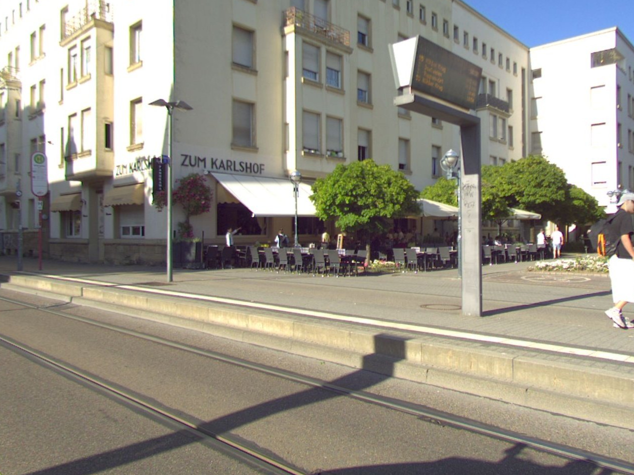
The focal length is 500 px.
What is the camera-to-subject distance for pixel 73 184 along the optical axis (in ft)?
91.2

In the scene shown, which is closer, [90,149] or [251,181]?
[251,181]

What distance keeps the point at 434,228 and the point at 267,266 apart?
1815cm

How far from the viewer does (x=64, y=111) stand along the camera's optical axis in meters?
26.4

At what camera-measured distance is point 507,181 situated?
1185 inches

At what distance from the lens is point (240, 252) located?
20.5m

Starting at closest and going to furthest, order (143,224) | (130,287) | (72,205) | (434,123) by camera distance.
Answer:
1. (130,287)
2. (143,224)
3. (72,205)
4. (434,123)

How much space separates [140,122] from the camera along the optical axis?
2298cm

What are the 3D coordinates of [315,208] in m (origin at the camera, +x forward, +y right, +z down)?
(22.45, -0.06, -1.29)

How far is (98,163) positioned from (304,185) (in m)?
9.58

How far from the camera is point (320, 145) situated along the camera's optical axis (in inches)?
989

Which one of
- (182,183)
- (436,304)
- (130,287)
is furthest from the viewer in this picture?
(182,183)

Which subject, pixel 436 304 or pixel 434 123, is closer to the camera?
pixel 436 304

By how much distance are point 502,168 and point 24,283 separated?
28.6 meters

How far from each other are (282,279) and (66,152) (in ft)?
55.4

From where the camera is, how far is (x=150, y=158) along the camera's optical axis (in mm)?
21704

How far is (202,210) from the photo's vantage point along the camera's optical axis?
20.0 m

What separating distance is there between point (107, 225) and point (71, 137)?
526 centimetres

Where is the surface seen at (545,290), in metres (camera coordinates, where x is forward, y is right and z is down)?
(11.71, 5.52, 1.25)

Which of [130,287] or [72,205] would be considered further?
[72,205]

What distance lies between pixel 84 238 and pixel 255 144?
418 inches

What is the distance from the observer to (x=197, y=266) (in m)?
18.8

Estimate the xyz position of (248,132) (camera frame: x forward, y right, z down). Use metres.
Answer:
(23.32, -3.13, -4.75)
